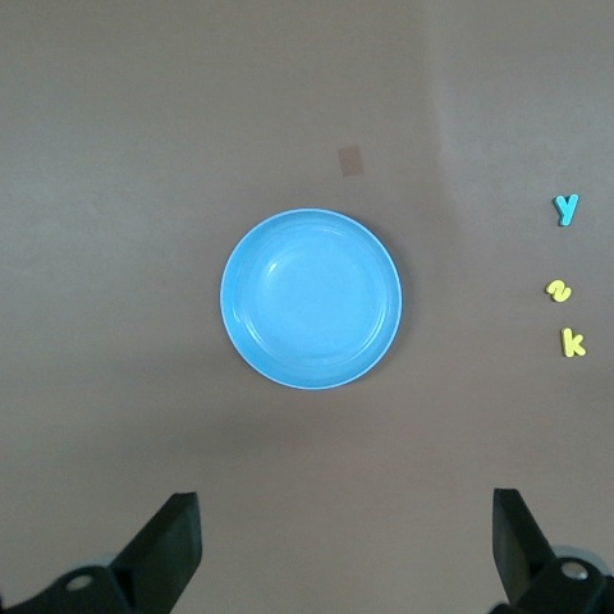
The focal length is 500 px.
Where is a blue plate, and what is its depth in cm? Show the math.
Location: (310, 298)
Edges: (219, 299), (402, 299)
Size in pixels = 402 - 219 = 183 px
True size: about 19.9 cm
Depth = focal length * true size / size in pixels = 500 * 19.9 / 183 = 54.4 cm
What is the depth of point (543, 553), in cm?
11.4
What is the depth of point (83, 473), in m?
0.596
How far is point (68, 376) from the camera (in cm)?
58.1
